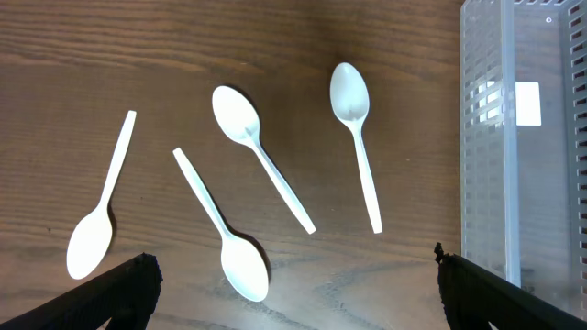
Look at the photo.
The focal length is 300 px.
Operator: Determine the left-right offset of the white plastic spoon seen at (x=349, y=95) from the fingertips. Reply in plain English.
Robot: That's 5.3cm right.
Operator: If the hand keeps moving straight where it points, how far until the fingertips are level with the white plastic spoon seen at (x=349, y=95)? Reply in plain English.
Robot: 22.4cm ahead.
